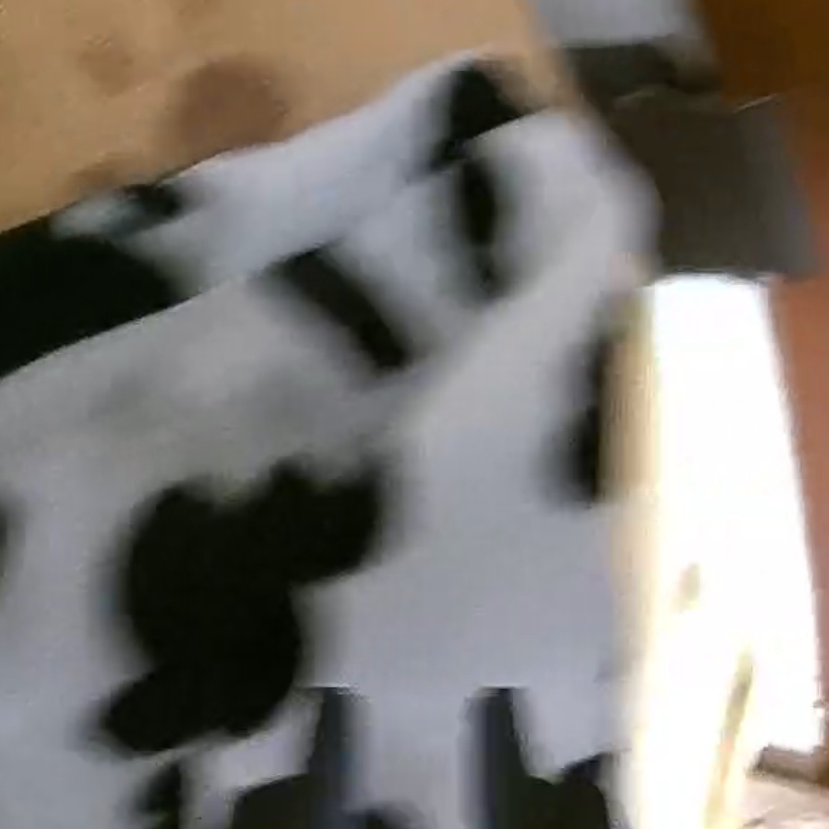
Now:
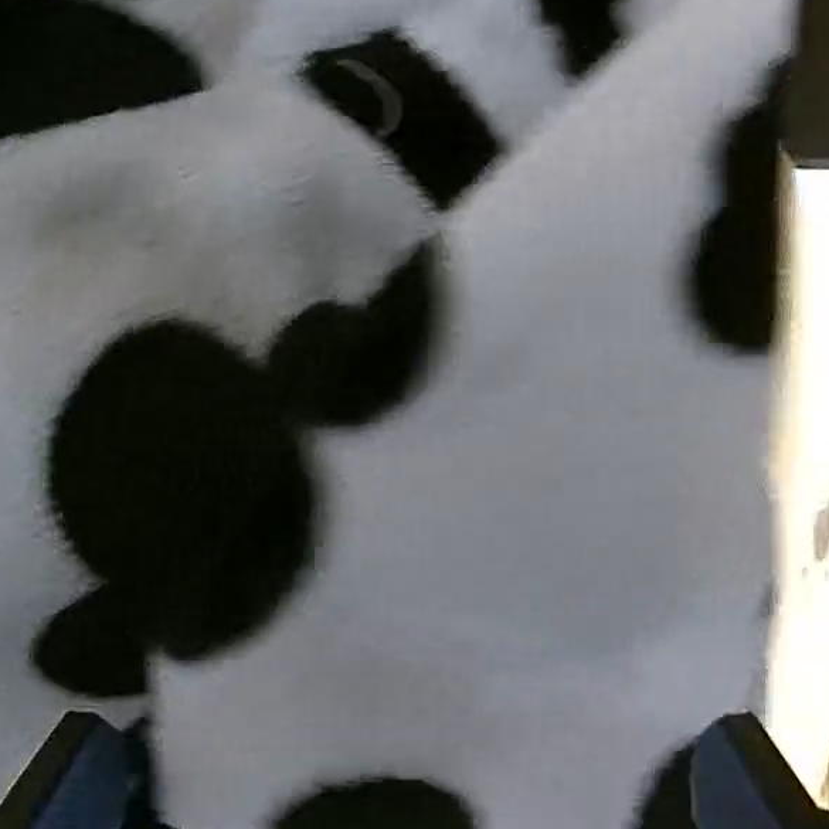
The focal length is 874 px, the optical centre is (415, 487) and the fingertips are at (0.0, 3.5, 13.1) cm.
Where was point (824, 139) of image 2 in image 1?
[682, 262]
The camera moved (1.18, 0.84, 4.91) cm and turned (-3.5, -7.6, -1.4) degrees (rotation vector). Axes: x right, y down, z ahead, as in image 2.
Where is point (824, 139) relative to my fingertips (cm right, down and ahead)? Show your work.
Same point in image 1: (682, 262)
Lens distortion: too large to triangulate
Depth by eye ~ 25.5 cm
Right of the camera ~ 13.8 cm
Down from the camera ~ -11.7 cm
Offset = (right, down, depth) - fingertips = (13.8, -11.7, 25.5) - (0.0, 3.5, 13.1) = (13.8, -15.2, 12.4) cm
Between the fingers? no
